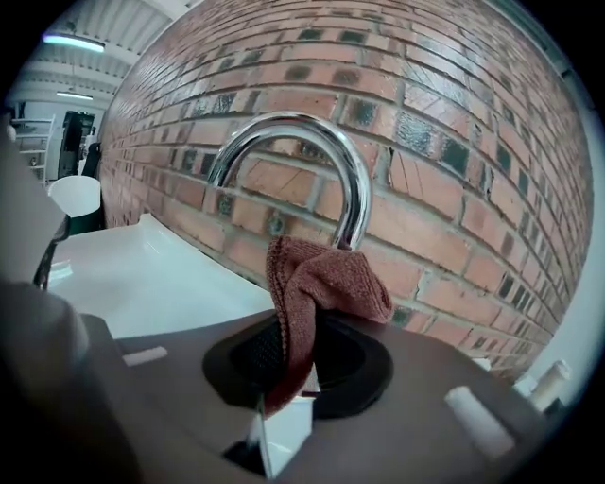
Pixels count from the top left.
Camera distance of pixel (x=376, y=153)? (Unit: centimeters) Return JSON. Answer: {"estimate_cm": 15.4}
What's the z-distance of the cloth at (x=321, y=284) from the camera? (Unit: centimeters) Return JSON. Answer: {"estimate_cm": 8.8}
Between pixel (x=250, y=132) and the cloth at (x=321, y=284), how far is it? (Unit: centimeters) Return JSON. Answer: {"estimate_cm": 12.6}
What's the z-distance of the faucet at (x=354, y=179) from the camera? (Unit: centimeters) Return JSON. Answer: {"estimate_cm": 9.4}
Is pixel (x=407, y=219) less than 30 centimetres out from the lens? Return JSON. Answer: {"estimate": true}
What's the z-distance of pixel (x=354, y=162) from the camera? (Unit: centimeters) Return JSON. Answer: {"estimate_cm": 9.0}
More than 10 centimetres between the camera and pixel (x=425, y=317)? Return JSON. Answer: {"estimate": true}
